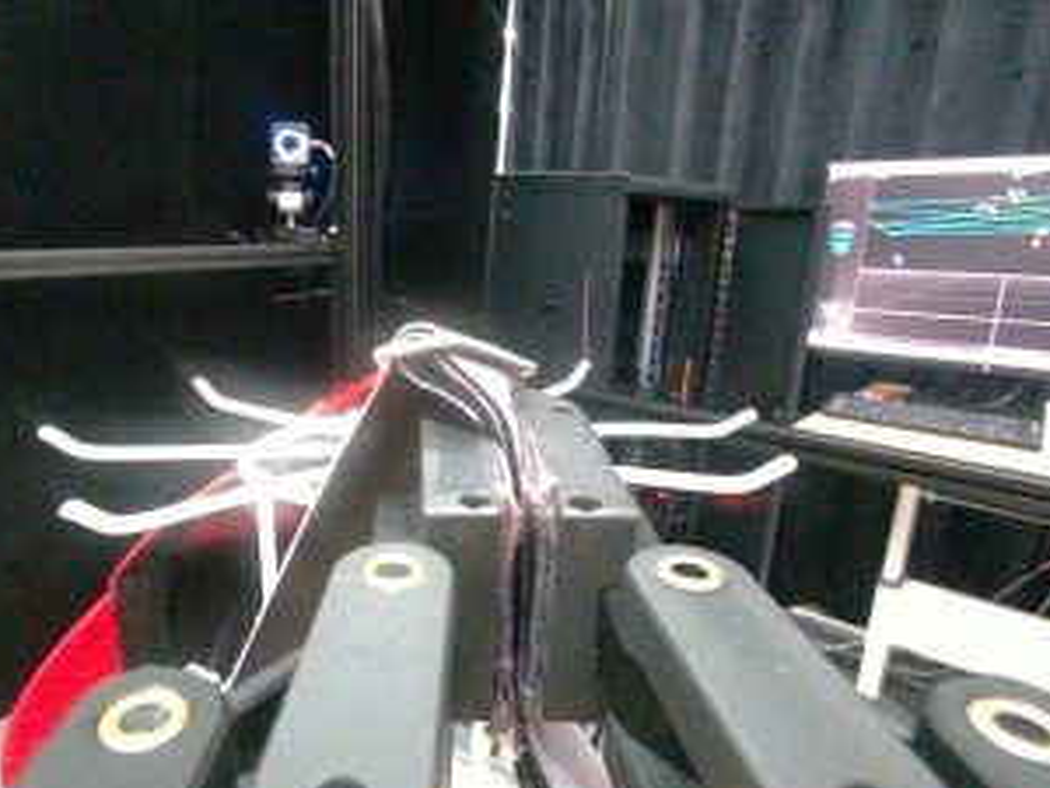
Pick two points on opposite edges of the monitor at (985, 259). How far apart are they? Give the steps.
Real size ≈ 35.5 cm
Opposite edges: (985, 159), (985, 369)
Apparent size = 369 − 159 = 210 px
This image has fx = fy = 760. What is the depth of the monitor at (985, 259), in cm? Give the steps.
Depth = focal length × real size / apparent size = 760 × 35.5 / 210 = 128.5 cm
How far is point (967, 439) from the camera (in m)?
1.168
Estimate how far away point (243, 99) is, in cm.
140.3
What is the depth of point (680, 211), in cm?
202.0
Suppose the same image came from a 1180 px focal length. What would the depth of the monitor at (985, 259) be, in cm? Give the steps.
Depth = focal length × real size / apparent size = 1180 × 35.5 / 210 = 199.5 cm
